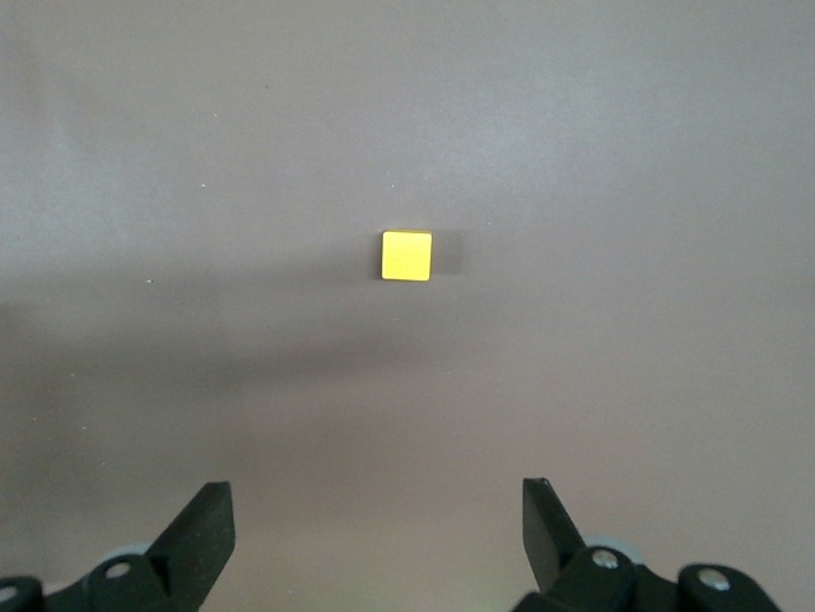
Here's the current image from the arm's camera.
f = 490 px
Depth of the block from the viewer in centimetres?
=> 52.0 centimeters
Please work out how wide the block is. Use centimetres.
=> 5.2 centimeters
